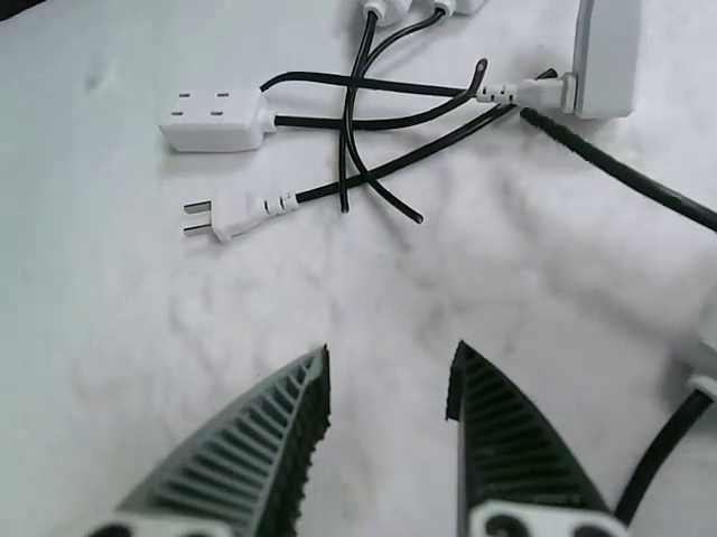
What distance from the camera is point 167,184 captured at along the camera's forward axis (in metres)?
0.26

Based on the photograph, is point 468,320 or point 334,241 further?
point 334,241

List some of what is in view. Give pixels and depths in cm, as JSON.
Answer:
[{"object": "loose plug", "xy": [230, 216], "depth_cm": 22.2}]

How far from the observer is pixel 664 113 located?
20.1 cm

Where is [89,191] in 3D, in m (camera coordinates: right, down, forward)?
(-0.143, -0.041, 0.269)

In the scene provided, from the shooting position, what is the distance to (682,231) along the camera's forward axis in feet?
0.59

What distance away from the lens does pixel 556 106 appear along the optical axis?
0.20 meters

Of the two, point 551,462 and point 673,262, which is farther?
point 673,262

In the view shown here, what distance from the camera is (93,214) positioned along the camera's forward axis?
0.26 metres

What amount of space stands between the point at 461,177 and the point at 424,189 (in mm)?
16

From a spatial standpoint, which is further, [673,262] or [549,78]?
[549,78]

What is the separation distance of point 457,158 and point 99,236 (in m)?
0.18

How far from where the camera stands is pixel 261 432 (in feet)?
0.32

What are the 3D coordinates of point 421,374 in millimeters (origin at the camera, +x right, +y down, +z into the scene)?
(22, 38, 181)

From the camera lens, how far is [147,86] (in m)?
0.30

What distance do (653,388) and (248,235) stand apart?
6.58 inches

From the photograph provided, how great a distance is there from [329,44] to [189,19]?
0.351 ft

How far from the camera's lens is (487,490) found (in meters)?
0.08
